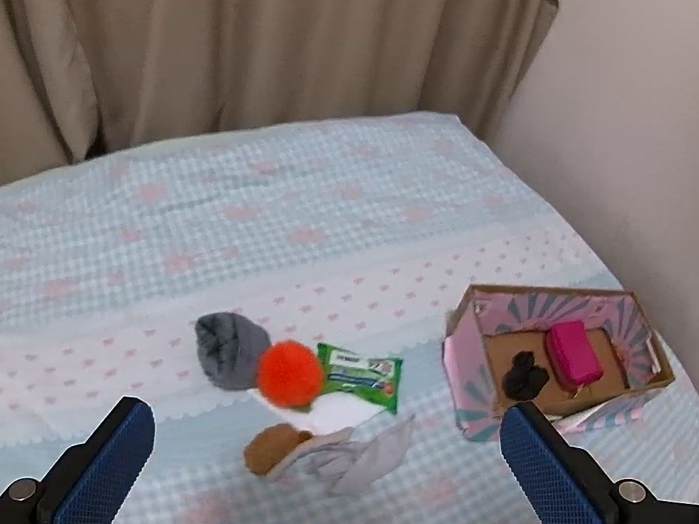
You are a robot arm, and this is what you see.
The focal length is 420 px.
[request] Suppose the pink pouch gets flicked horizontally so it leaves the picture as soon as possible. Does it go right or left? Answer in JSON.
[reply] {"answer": "right"}
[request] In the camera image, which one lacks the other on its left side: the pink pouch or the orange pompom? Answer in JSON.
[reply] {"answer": "the orange pompom"}
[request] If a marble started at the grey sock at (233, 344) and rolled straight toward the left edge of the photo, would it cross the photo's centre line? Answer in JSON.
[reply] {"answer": "no"}
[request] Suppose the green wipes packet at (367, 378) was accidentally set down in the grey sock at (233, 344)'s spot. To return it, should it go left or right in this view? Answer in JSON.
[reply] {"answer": "right"}
